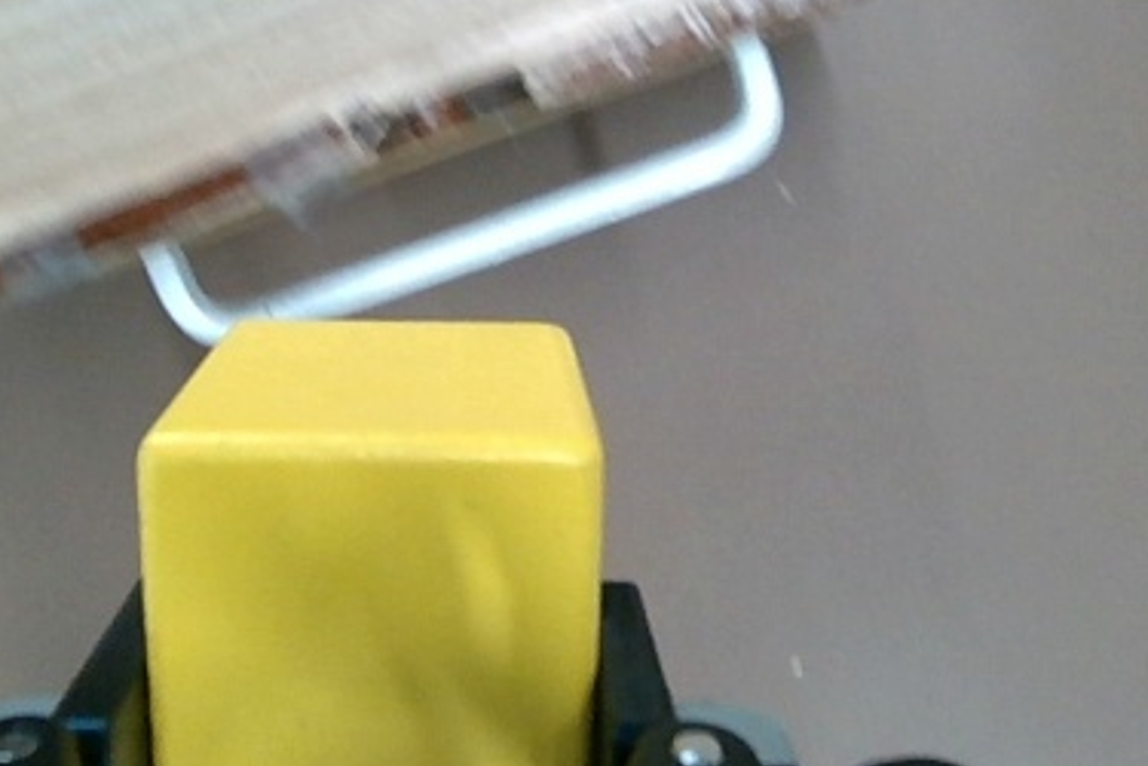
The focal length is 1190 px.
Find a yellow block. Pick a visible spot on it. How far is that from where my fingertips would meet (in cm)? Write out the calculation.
Where the fingertips would meet: pixel (395, 647), depth ≈ 16.4 cm
Yellow block: pixel (365, 494), depth ≈ 12.5 cm
Ahead = object depth − fingertip depth = 12.5 − 16.4 = -3.9 cm
Right of the fingertips ≈ 0.0 cm
Down from the fingertips ≈ -3.0 cm
Total distance = √(ahead² + right² + down²) = √((-3.9)² + 0.0² + (-3.0)²) = 4.9 cm
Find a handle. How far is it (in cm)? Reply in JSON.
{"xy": [742, 142], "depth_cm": 30.0}
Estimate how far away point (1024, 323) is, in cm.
45.7
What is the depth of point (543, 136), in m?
0.451
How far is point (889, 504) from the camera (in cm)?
46.3
